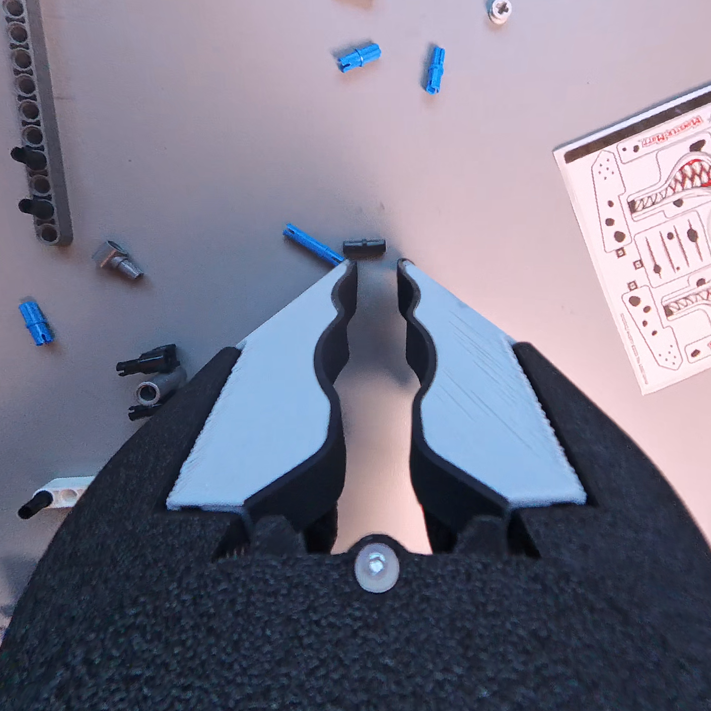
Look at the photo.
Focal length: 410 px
- Depth estimate for the point at (390,299), please. [centimeters]
- 15.6 centimetres
- camera distance: the point at (163,469) less than the point at (352,204)? Yes or no?
- yes
- What is the distance between the camera and the point at (105,255) in centimeters?
- 14.3 centimetres
- how much farther is the point at (63,237) compared to the point at (290,457)
[centimeters]
- 7.0 centimetres
- Tell me the distance from the viewpoint to the point at (256,126). [centimeters]
- 14.1 centimetres
